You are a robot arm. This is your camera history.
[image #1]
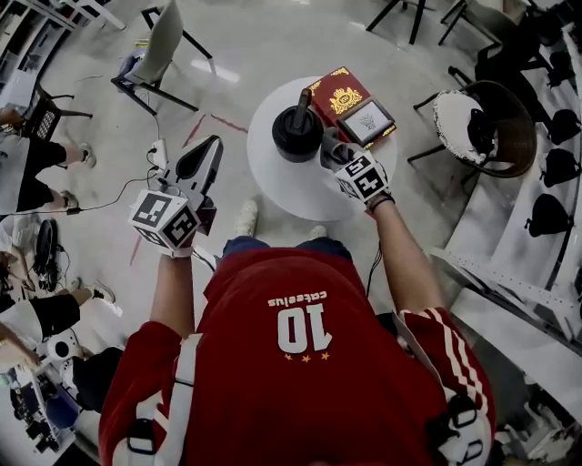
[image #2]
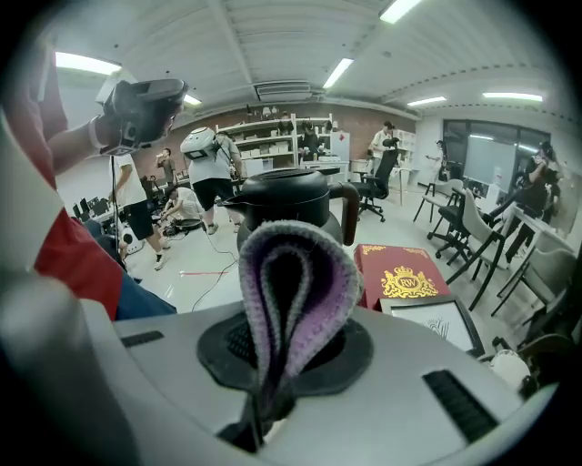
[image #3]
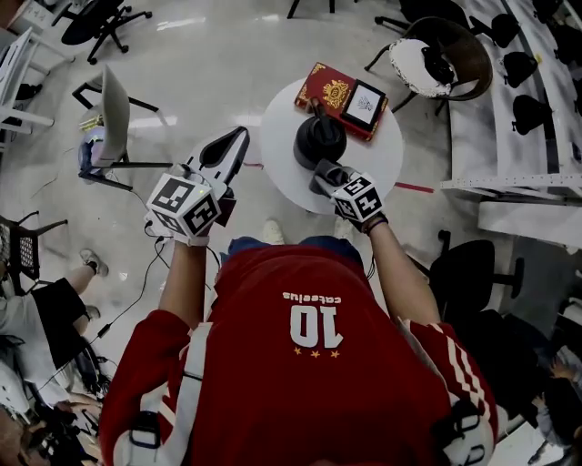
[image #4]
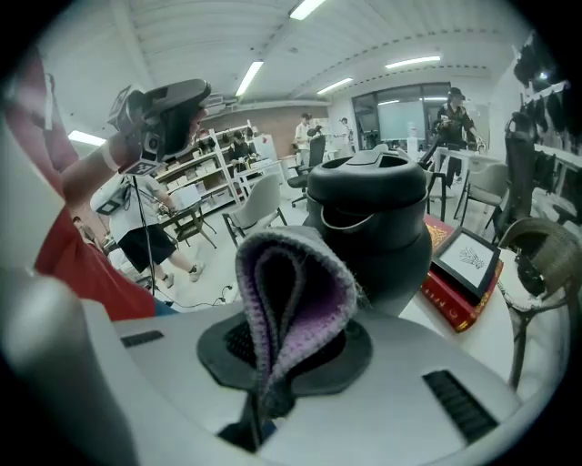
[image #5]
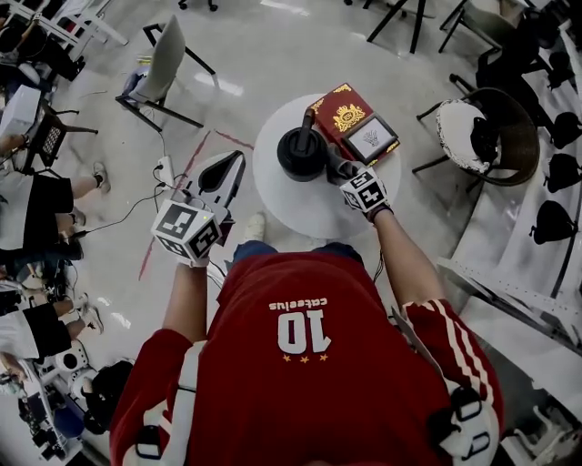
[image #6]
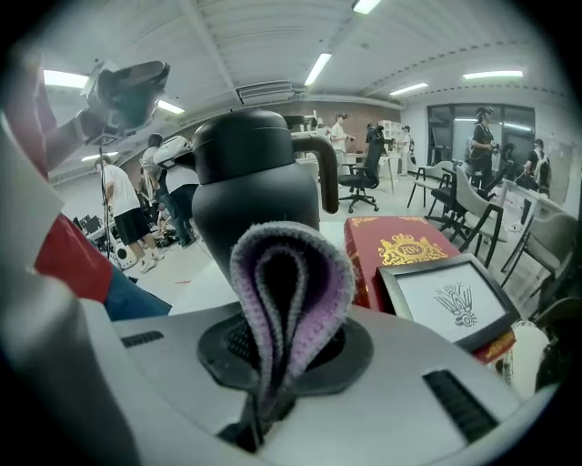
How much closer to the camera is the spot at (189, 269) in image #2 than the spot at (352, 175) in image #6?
0.57 m.
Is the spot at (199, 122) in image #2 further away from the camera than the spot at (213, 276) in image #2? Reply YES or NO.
YES.
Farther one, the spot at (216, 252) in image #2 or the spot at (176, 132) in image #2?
The spot at (176, 132) in image #2.
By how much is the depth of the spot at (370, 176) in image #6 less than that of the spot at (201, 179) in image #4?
1.45 m.
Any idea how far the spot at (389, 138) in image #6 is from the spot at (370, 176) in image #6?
Roughly 3.97 m.
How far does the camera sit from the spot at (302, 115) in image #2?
Roughly 3.34 m.
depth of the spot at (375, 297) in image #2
Roughly 0.18 m.
